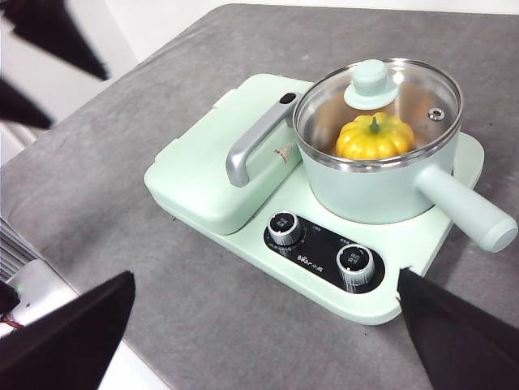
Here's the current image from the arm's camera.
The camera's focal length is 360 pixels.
Horizontally, the silver handle at x=280, y=111 is offset from the gripper to the right.
Looking through the camera, the pumpkin is about 36.9 cm away.
Projected onto the approach axis, the distance from the fingertips to the silver handle at x=280, y=111 comes to 32.7 cm.
With respect to the fingers, the pumpkin is located on the right.
According to the wrist camera, the silver handle at x=280, y=111 sits relative to the claw's center line at 0.7 cm up.
